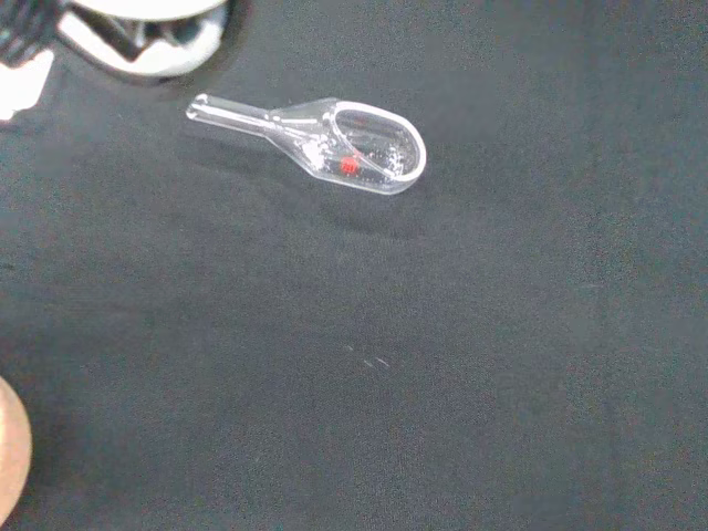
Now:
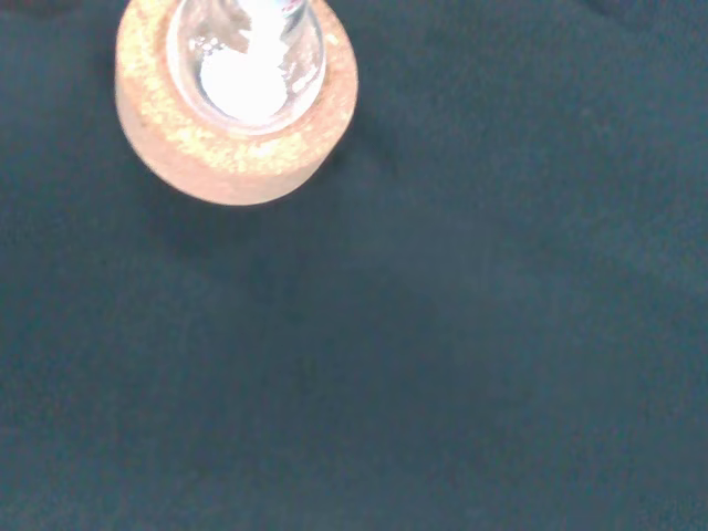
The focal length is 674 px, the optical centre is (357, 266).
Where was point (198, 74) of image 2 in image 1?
out of view
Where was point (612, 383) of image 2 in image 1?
out of view
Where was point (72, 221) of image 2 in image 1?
out of view
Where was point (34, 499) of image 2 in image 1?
out of view
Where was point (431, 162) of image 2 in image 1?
[154, 463]
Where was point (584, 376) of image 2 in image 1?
out of view
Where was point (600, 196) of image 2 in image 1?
[373, 446]
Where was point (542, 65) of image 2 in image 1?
[289, 312]
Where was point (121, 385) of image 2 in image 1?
out of view
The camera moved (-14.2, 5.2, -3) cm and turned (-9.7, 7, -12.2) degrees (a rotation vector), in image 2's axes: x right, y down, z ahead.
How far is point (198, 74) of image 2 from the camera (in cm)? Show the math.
Match in image 1: out of view, so can't triangulate
Depth ≈ 21.2 cm
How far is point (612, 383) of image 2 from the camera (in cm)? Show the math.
Match in image 1: out of view, so can't triangulate
Depth ≈ 27.9 cm
